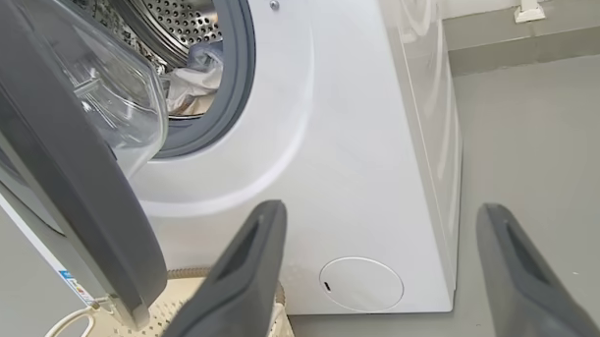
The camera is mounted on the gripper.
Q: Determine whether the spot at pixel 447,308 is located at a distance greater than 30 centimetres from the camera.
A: yes
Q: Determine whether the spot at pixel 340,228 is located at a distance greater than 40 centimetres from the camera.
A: yes
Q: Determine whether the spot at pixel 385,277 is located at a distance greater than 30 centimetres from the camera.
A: yes
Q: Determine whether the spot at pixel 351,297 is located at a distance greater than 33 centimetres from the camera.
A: yes
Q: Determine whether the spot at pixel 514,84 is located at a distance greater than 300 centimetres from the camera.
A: no
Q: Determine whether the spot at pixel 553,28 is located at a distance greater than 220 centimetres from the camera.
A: no
